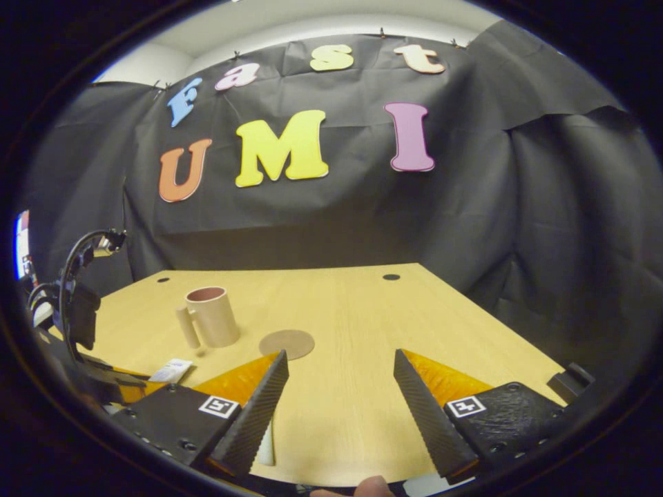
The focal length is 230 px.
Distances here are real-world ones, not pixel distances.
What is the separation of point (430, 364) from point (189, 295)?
37.8cm

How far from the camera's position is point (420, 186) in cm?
65.7

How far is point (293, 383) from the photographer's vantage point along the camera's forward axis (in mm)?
230

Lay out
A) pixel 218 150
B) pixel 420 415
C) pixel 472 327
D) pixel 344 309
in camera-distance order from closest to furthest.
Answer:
pixel 420 415, pixel 472 327, pixel 344 309, pixel 218 150

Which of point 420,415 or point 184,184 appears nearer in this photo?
point 420,415

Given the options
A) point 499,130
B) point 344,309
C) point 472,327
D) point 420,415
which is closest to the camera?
point 420,415

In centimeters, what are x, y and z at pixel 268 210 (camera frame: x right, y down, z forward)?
(-22.2, -15.1, 75.3)

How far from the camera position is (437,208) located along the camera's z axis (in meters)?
0.667

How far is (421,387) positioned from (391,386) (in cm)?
17.0

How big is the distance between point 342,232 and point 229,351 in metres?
0.550

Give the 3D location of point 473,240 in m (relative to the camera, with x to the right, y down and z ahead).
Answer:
(0.486, -0.035, 0.649)

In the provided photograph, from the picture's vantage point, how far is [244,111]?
2.411 feet

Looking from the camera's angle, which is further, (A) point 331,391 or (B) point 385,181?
(B) point 385,181

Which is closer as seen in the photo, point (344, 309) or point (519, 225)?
point (344, 309)

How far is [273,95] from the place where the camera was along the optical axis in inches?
27.97

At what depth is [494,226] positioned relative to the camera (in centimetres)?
61.9

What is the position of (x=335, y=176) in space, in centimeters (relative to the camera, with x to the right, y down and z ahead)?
(1.3, -27.3, 70.4)

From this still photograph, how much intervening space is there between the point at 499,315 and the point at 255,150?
47.88 inches

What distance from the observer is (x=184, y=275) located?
30.52 inches

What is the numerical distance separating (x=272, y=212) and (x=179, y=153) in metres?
0.688

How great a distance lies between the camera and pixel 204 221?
2.612 ft

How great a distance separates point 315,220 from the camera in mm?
741

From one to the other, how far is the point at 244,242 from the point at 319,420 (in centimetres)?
72.5
